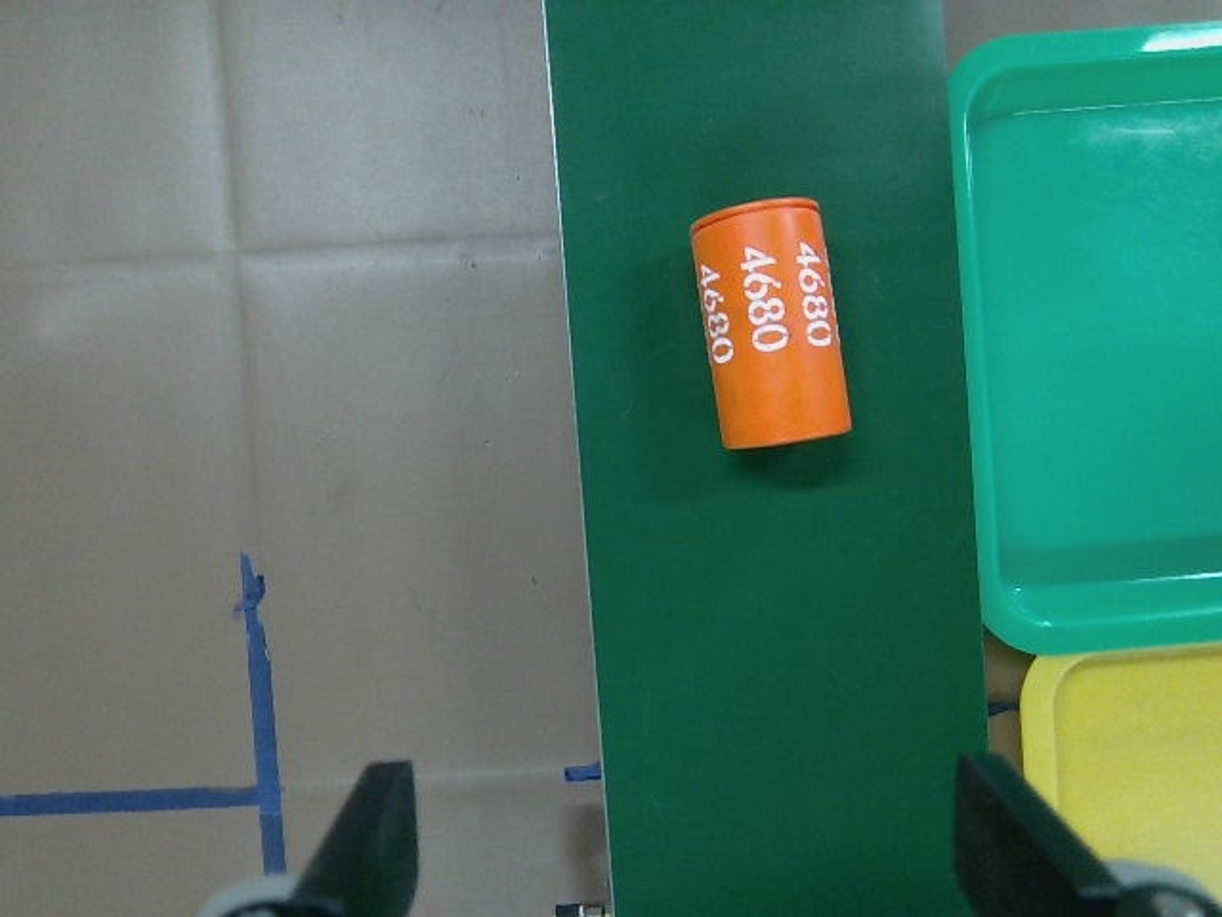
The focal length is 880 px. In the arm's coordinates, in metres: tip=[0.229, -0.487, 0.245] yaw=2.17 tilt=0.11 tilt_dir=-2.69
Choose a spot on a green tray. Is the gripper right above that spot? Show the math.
Green tray: at (1089, 132)
Where the gripper would land: (642, 618)
Error right in the picture ~ 0.209 m
Error up in the picture ~ 0.206 m
Picture right, in the arm's axes = (cos(yaw), sin(yaw)) = (cos(2.17), sin(2.17)) = (-0.564, 0.826)
Picture up, in the arm's axes = (-sin(yaw), cos(yaw)) = (-0.826, -0.564)
Move = error right * picture right + error up * picture up = 0.209 * (-0.564, 0.826) + 0.206 * (-0.826, -0.564) = (-0.288, 0.056) m
New position = tip + move = (0.229, -0.487) + (-0.288, 0.056) = (-0.059, -0.431) m
Length of the move = sqrt((-0.288)**2 + 0.056**2) = 0.293 m
Lined up (within 0.02 m)? 0.293 >= 0.02, so no
